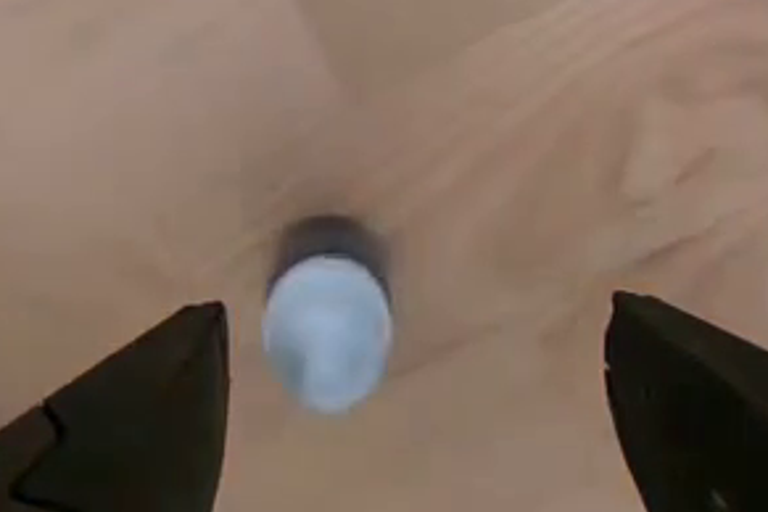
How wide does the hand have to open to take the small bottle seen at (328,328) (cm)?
2 cm

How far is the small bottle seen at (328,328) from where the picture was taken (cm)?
12 cm

